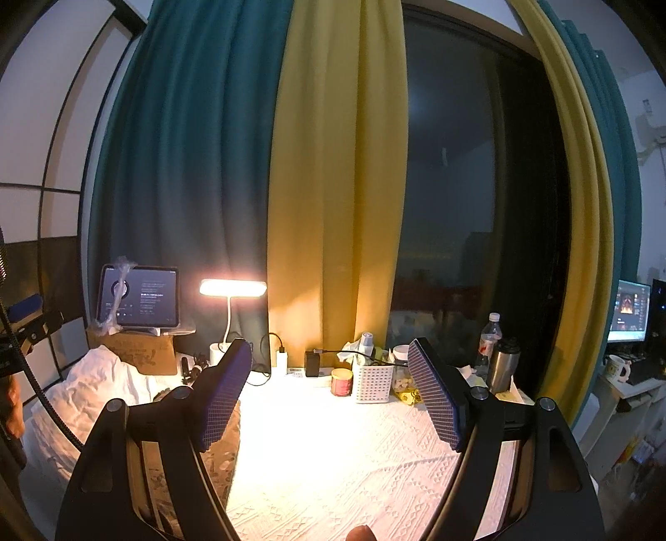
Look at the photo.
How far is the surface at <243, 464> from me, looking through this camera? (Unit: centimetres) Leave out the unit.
35.5
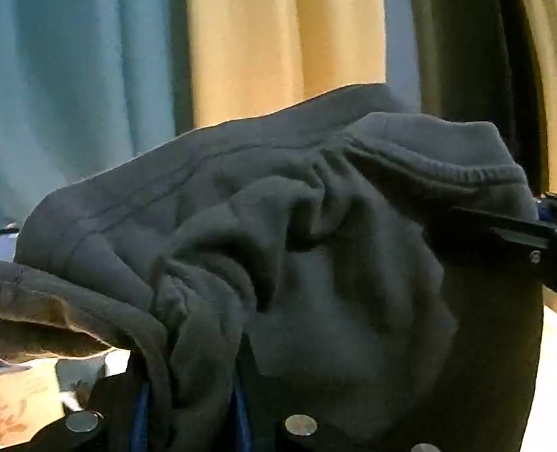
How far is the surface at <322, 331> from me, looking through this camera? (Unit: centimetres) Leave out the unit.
12.0
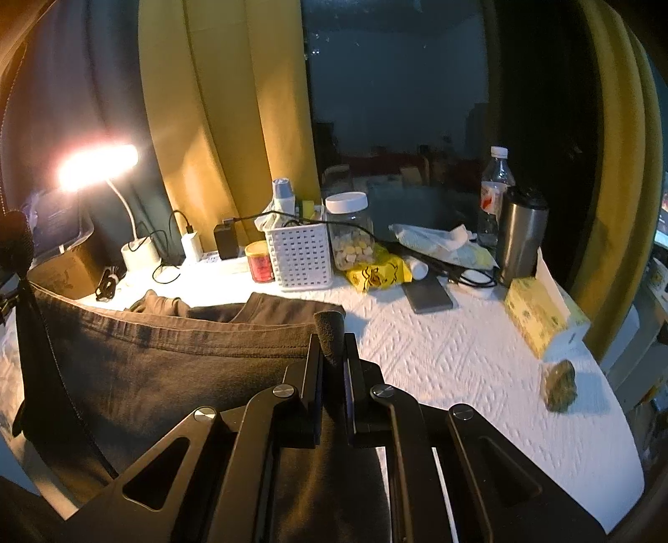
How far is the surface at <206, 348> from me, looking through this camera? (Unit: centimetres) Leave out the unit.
17.4
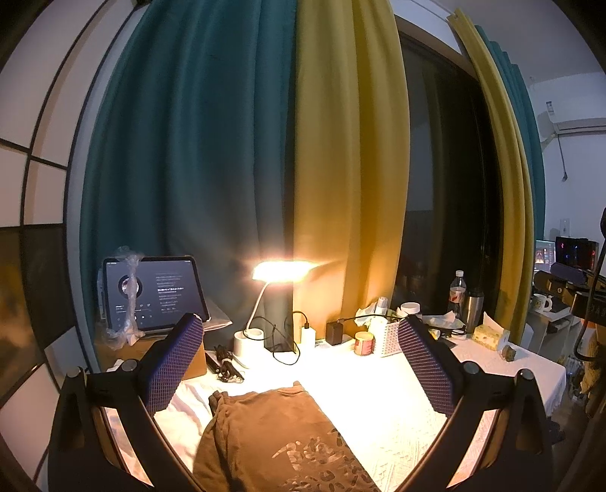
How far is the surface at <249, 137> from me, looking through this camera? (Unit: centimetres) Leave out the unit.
48.6
